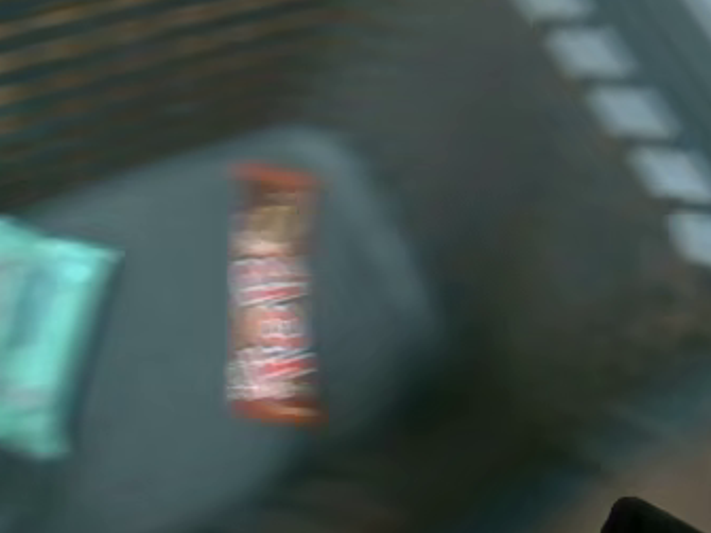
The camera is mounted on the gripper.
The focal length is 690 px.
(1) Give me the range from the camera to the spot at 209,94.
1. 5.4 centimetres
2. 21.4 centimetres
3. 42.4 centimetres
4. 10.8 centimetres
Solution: 3. 42.4 centimetres
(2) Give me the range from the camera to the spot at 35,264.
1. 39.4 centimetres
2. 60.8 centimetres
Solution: 1. 39.4 centimetres
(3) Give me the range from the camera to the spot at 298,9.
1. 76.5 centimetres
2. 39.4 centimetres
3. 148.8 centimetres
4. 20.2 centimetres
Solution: 2. 39.4 centimetres
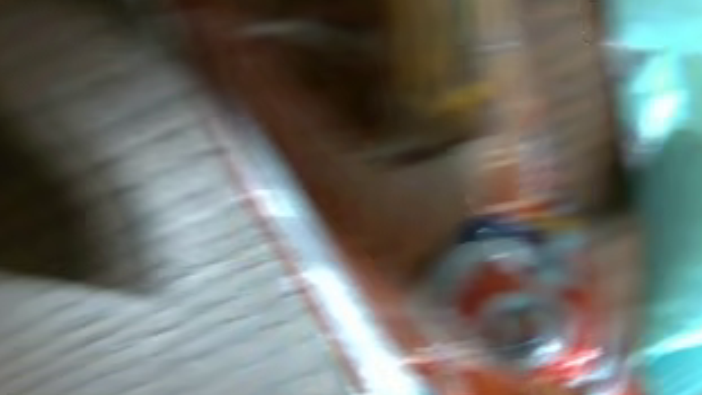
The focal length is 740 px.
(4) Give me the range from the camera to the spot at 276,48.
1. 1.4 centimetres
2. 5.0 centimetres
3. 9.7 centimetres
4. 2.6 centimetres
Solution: 3. 9.7 centimetres
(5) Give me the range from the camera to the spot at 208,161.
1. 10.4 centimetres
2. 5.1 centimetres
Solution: 1. 10.4 centimetres
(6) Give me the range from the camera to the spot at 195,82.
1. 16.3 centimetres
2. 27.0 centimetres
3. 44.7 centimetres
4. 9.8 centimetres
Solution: 4. 9.8 centimetres
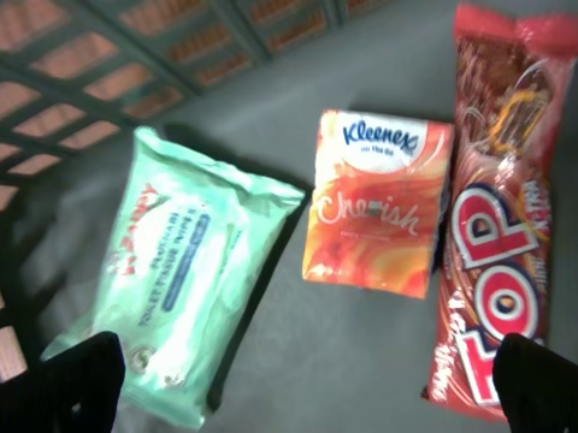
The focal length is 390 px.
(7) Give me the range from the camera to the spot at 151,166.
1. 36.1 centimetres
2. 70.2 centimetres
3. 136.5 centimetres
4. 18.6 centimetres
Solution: 4. 18.6 centimetres
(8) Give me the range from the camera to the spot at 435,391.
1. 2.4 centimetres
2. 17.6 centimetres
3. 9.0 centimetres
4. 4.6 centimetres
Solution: 2. 17.6 centimetres
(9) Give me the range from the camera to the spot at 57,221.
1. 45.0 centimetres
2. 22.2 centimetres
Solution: 2. 22.2 centimetres
